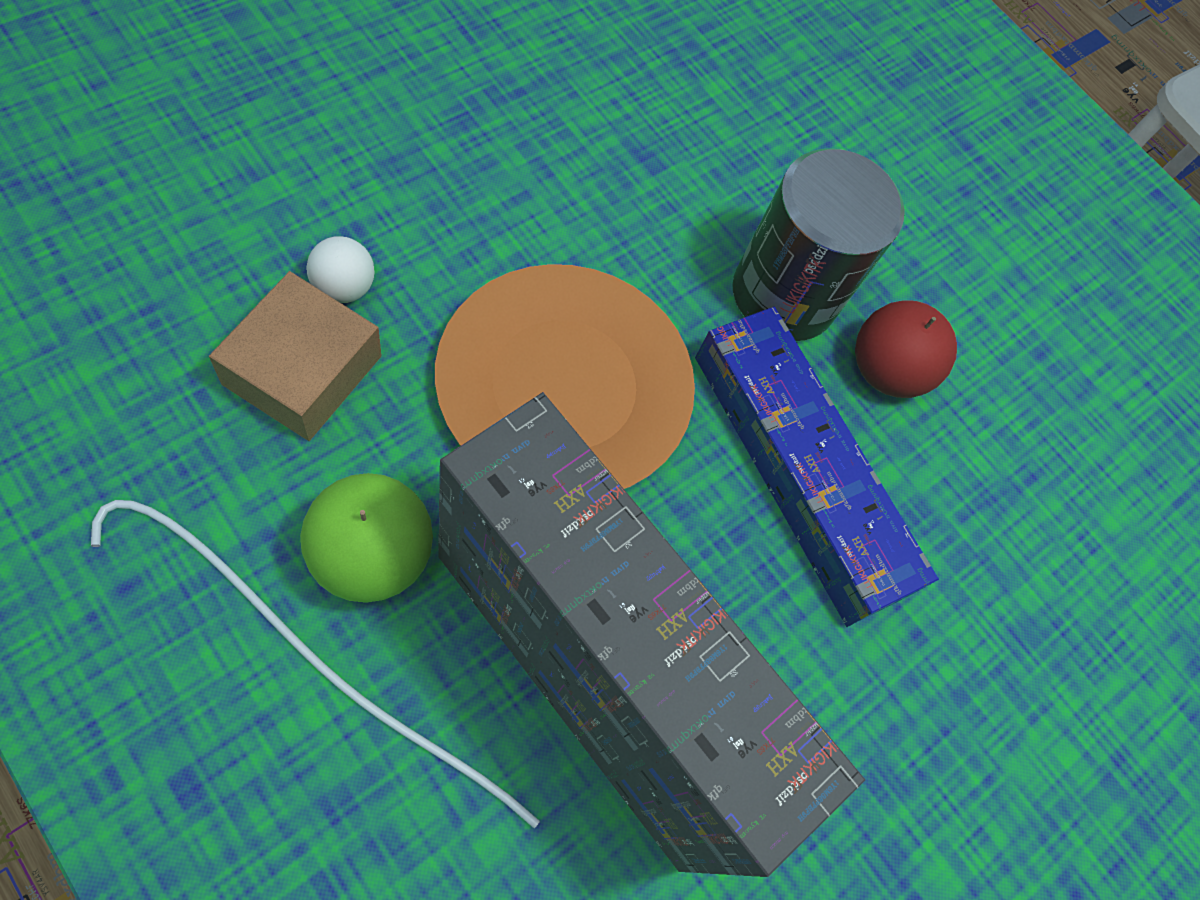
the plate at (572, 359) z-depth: 0.606 m
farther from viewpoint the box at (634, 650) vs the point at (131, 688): the point at (131, 688)
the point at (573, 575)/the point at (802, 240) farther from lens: the point at (802, 240)
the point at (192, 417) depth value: 0.557 m
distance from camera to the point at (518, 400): 0.590 m
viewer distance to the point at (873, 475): 0.570 m
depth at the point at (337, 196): 0.630 m
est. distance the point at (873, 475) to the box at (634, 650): 0.240 m
